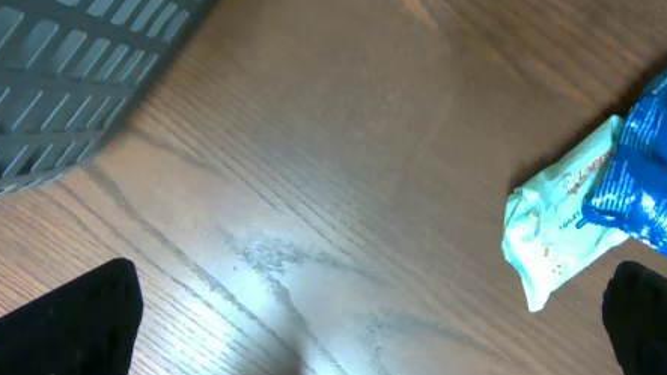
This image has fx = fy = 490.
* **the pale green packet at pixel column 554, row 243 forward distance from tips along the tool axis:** 18.5 centimetres.
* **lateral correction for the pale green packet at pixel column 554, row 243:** Right.
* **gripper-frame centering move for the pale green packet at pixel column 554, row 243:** Right by 12.5 centimetres, down by 14.8 centimetres.
